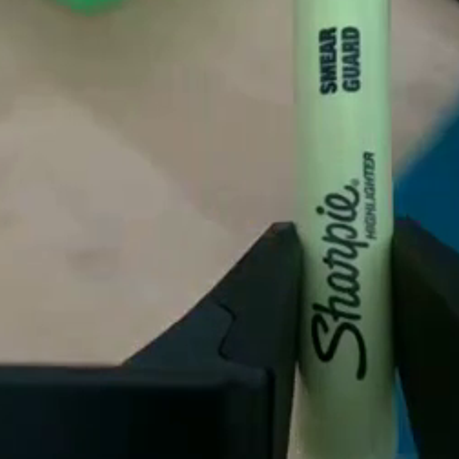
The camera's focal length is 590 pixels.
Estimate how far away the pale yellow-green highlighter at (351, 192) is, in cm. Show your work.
Physical size ≈ 1.5 cm
Edge pixels: (297, 194), (390, 192)
Apparent size = sqrt((390 - 297)^2 + (194 - 192)^2) = 93 px
Distance from the camera = focal length * physical size / apparent size = 590 * 1.5 / 93 = 9.5 cm
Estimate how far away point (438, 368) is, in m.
0.075
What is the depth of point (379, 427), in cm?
8.8
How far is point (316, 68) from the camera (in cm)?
9.6
